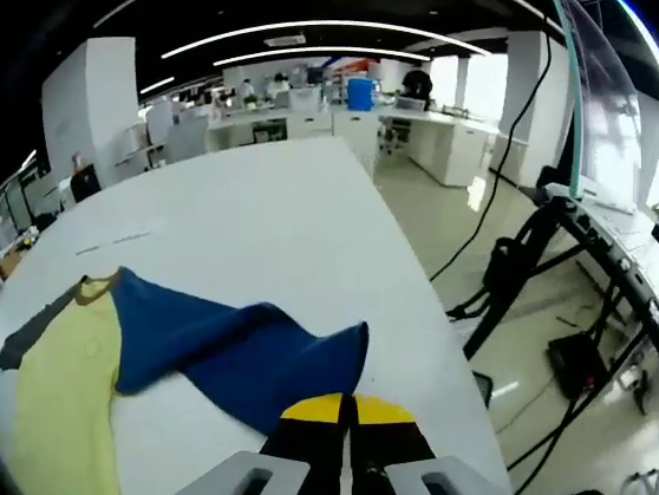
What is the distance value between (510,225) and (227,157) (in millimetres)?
2366

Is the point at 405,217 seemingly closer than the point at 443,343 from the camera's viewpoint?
No

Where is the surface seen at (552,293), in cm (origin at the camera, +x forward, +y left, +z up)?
(121.9, -155.2, -26.3)

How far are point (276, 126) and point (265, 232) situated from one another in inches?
165.10

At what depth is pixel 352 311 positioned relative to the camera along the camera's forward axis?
24.5 centimetres

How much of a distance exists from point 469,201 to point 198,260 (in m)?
2.60

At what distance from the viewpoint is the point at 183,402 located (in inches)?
6.40

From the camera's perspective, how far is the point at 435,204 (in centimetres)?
217.2

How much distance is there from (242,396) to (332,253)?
20.7 cm

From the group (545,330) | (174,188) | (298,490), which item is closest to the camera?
(298,490)

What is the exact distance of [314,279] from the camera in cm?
28.6

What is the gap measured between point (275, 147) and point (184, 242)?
615 mm

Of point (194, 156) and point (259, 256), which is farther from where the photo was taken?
point (194, 156)

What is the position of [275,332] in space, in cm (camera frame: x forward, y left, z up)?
(22.0, 5.1, -7.8)

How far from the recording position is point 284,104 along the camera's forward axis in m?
3.40

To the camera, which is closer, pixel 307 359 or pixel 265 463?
pixel 265 463

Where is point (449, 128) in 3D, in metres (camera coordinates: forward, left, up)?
(2.221, -1.225, 1.302)

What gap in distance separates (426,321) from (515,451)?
1029 millimetres

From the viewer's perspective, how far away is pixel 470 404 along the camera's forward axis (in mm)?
153

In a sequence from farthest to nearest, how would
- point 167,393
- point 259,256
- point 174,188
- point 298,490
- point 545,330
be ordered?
point 545,330 > point 174,188 > point 259,256 > point 167,393 > point 298,490

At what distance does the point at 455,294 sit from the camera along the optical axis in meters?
1.28

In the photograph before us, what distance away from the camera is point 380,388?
17.7 centimetres

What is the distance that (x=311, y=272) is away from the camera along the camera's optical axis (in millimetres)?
296
